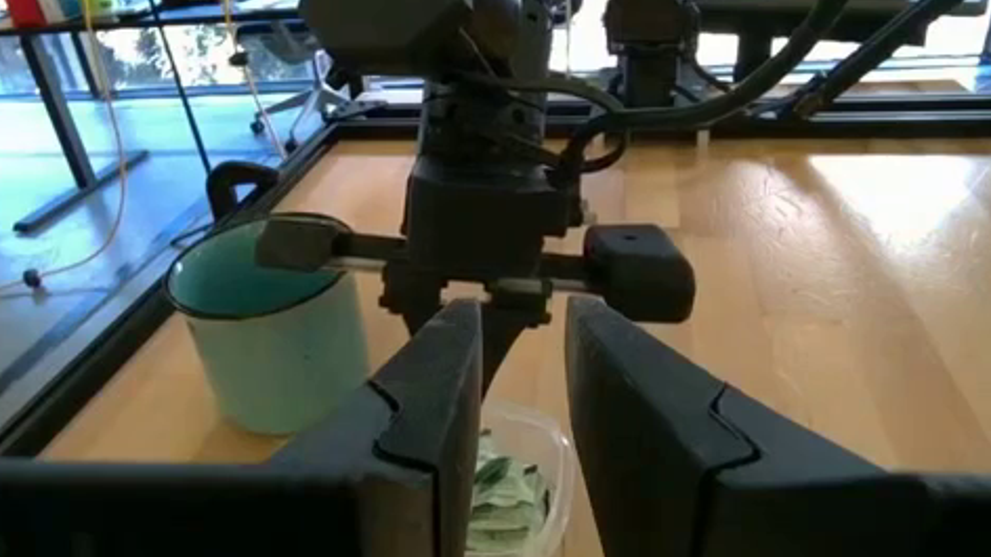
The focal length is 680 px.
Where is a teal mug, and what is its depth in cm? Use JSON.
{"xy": [273, 318], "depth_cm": 35.4}
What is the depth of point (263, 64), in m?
3.393
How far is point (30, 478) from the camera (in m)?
0.035
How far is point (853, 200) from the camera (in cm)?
57.0
